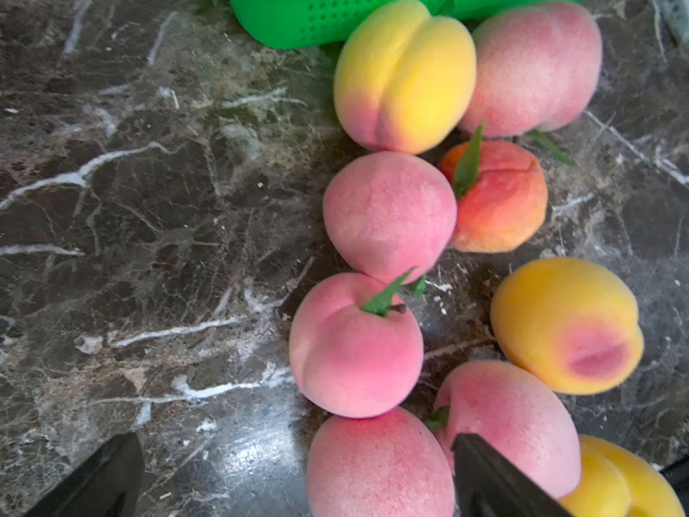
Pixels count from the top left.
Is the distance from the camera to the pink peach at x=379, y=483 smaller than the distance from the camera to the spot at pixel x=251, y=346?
yes

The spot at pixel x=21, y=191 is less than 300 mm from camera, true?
yes

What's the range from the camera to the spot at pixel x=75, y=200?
19.1 cm

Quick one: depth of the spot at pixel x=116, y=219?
19.7 cm

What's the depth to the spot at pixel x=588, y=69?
21.6 cm

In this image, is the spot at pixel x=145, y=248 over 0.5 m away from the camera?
no

